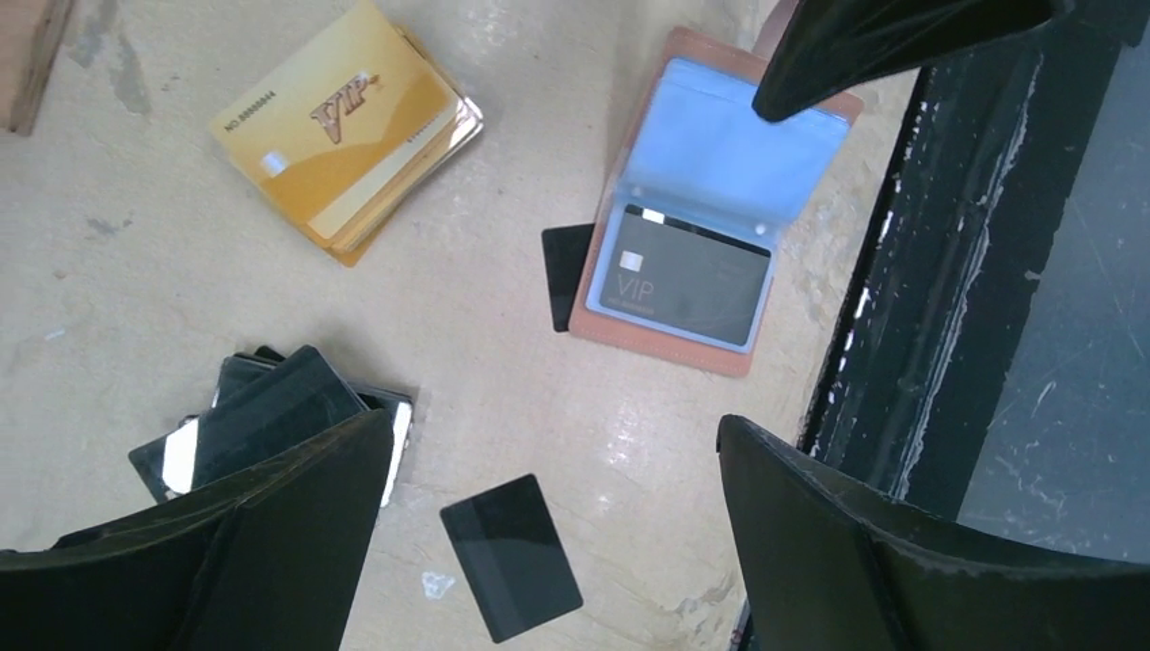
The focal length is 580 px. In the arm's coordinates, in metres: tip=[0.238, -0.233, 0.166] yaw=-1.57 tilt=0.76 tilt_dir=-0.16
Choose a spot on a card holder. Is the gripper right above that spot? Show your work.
Card holder: at (716, 172)
Where the gripper would land: (518, 349)
Gap right in the picture ≈ 0.097 m
Gap up in the picture ≈ 0.091 m
Picture right, in the arm's axes = (cos(yaw), sin(yaw)) = (cos(-1.57), sin(-1.57)) = (0.001, -1.000)
Picture up, in the arm's axes = (-sin(yaw), cos(yaw)) = (1.000, 0.001)
Move = gap right × picture right + gap up × picture up = 0.097 × (0.001, -1.000) + 0.091 × (1.000, 0.001) = (0.091, -0.097) m
Goal = tip + move = (0.238, -0.233) + (0.091, -0.097) = (0.329, -0.330) m
Distance to move = √(0.091² + (-0.097)²) = 0.133 m
Lined up (within 0.02 m)? 0.133 ≥ 0.02, so no
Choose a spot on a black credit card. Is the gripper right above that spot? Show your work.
Black credit card: at (684, 281)
Where the gripper would land: (518, 349)
Gap right in the picture ≈ 0.085 m
Gap up in the picture ≈ 0.037 m
Picture right, in the arm's axes = (cos(yaw), sin(yaw)) = (cos(-1.57), sin(-1.57)) = (0.001, -1.000)
Picture up, in the arm's axes = (-sin(yaw), cos(yaw)) = (1.000, 0.001)
Move = gap right × picture right + gap up × picture up = 0.085 × (0.001, -1.000) + 0.037 × (1.000, 0.001) = (0.037, -0.085) m
Goal = tip + move = (0.238, -0.233) + (0.037, -0.085) = (0.275, -0.318) m
Distance to move = √(0.037² + (-0.085)²) = 0.093 m
Lined up (within 0.02 m)? 0.093 ≥ 0.02, so no
